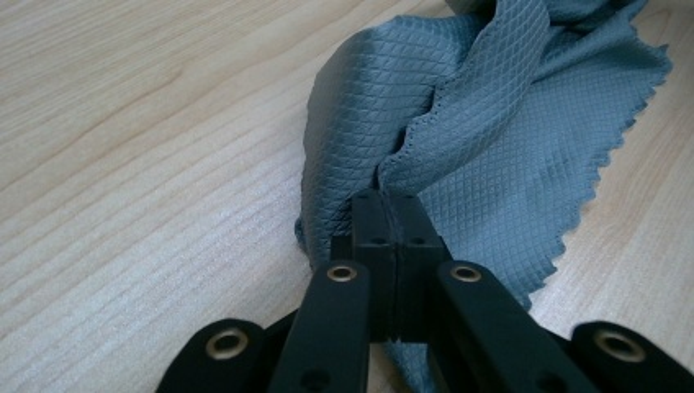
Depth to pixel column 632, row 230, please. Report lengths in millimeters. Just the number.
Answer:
135
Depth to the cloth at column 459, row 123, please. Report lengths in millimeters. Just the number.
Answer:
108
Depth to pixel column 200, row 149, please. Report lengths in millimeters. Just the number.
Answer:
133
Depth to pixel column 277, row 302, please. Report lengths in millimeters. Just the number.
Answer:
111
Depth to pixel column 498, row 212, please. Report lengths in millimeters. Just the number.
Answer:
113
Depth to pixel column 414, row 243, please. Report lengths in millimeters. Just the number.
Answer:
77
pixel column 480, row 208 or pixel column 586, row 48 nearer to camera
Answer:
pixel column 480, row 208
